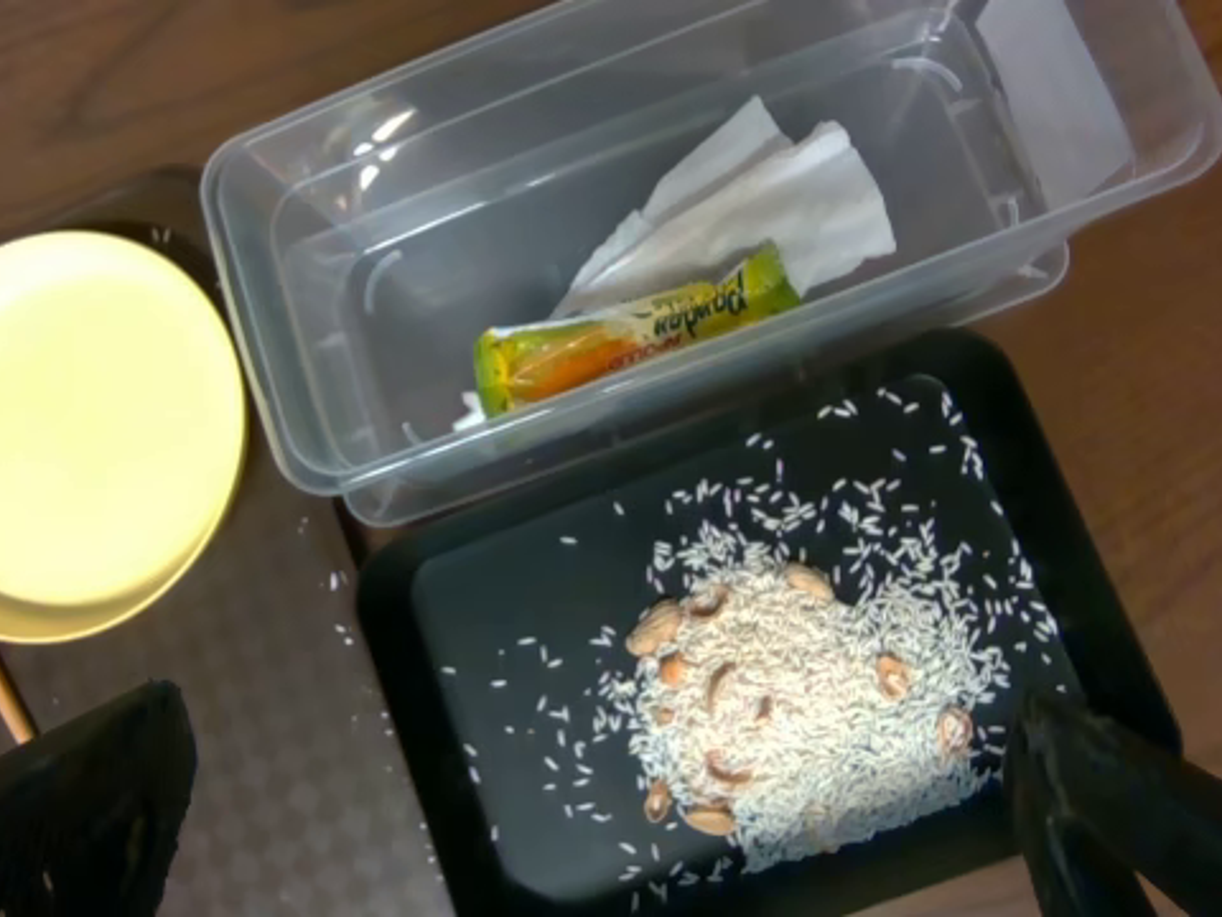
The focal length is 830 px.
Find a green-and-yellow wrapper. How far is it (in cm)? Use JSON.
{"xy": [540, 357], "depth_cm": 32.9}
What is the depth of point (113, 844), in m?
0.08
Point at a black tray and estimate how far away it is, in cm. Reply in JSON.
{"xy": [479, 584], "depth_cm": 35.6}
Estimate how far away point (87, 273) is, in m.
0.39
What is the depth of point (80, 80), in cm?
41.1
